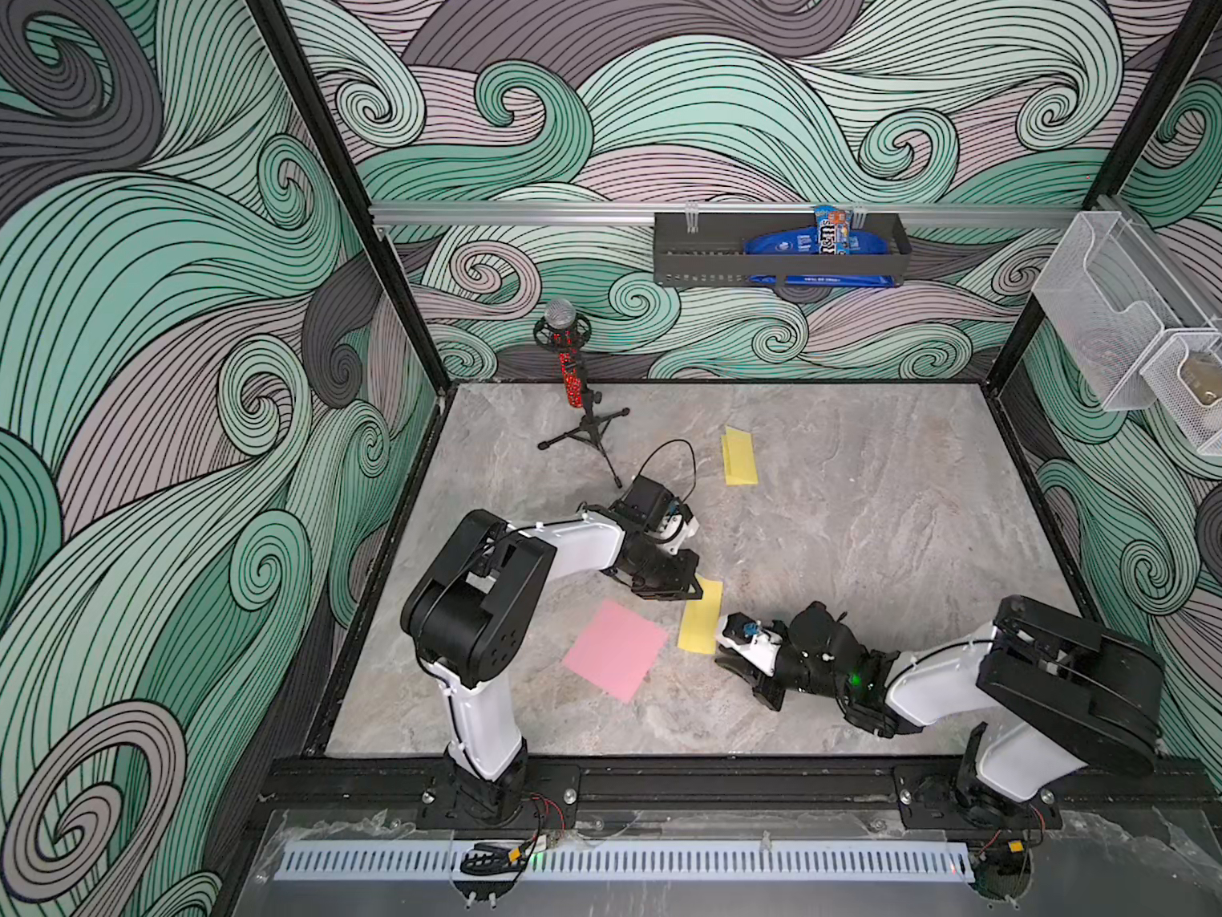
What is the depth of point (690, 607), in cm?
90.1
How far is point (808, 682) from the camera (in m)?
0.739
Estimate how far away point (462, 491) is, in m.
1.065
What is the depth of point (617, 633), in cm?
90.2
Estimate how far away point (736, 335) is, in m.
1.196
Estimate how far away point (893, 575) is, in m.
0.952
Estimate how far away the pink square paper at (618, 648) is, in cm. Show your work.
Real span ~ 12.4 cm
Edges: (583, 627), (652, 668)
Span in pixels = sqrt((652 - 583)**2 + (668 - 627)**2) = 80 px
Focal length ~ 580 px
Depth = focal length * real span / span in pixels = 580 * 12.4 / 80 = 89.9 cm
